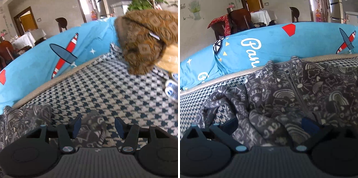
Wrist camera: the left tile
The range from the camera to the cover at (124, 93) is 25 cm.
Between pixel (94, 125) and pixel (51, 20), the nearer to the camera turns out to be pixel (94, 125).
Looking at pixel (166, 70) and the brown fur garment at (144, 38), the one further back is pixel (166, 70).
Seen from the camera, of pixel (117, 89) and pixel (16, 93) the further one is pixel (16, 93).
From the camera's viewpoint, the farther of pixel (148, 17) and pixel (77, 60) is pixel (77, 60).
The distance from the cover at (124, 93) to pixel (77, 60) is 25 cm.
A straight line from the brown fur garment at (144, 38) to pixel (16, 93) would be 50 cm long.
